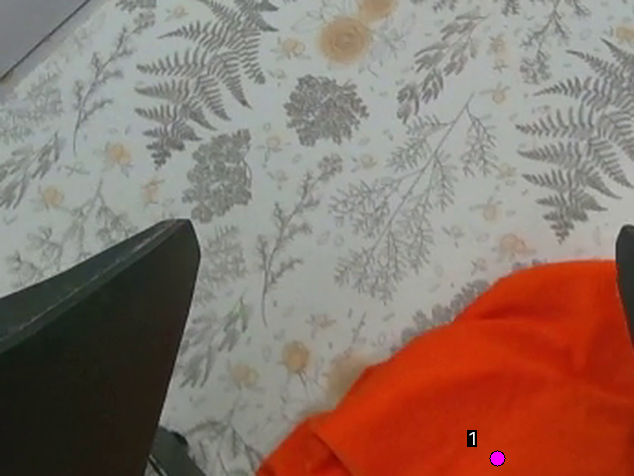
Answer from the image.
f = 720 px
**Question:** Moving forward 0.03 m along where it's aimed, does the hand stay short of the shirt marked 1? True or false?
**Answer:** true

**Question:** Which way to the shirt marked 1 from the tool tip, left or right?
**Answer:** right

